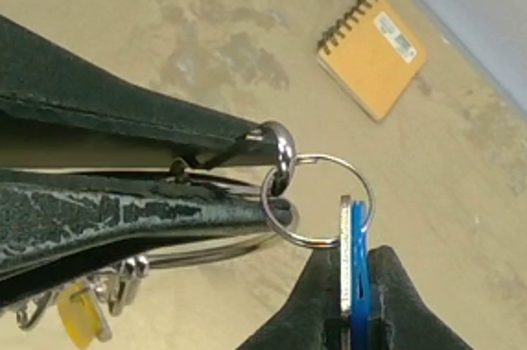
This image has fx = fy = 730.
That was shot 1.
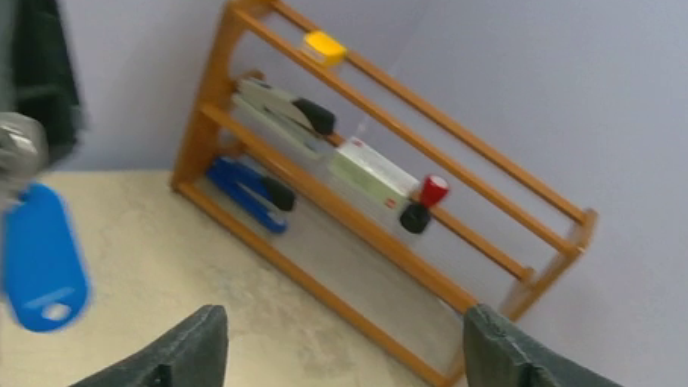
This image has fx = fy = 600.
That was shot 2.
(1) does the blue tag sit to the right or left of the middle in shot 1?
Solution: right
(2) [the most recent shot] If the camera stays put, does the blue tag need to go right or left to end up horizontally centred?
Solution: right
